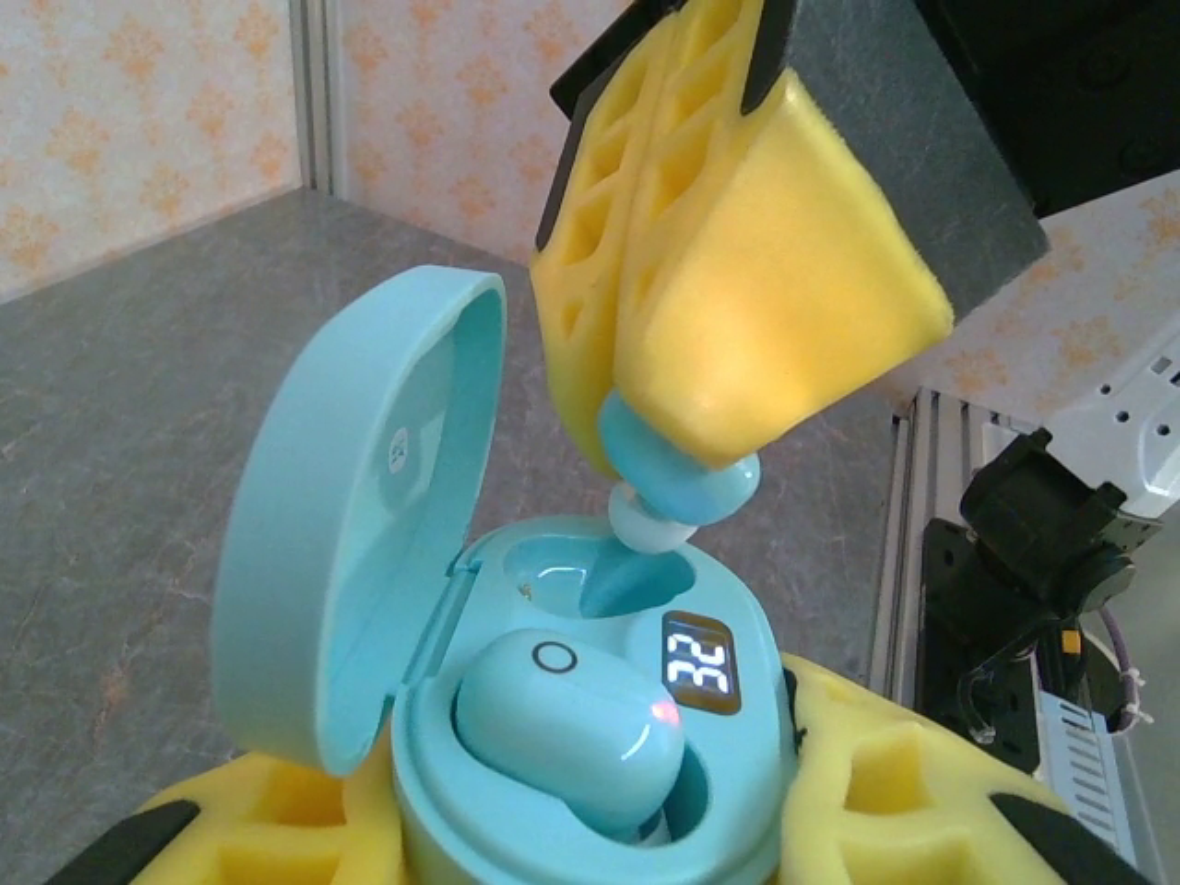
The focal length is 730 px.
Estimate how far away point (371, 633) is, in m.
0.08
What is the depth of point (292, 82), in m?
0.80
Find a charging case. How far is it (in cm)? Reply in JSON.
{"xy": [729, 760], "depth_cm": 6.6}
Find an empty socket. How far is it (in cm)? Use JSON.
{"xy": [570, 563], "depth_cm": 9.9}
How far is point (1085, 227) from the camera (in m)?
0.61
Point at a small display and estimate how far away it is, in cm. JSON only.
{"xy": [699, 668], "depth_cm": 7.7}
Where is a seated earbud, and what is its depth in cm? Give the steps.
Pixel: (563, 731)
Endpoints: (468, 661), (673, 782)
Size in the image = sqrt((673 - 468)^2 + (782 - 661)^2) = 238 px
Real size: about 2.1 cm
Distance from the camera = focal length * real size / size in the image = 730 * 2.1 / 238 = 6.4 cm
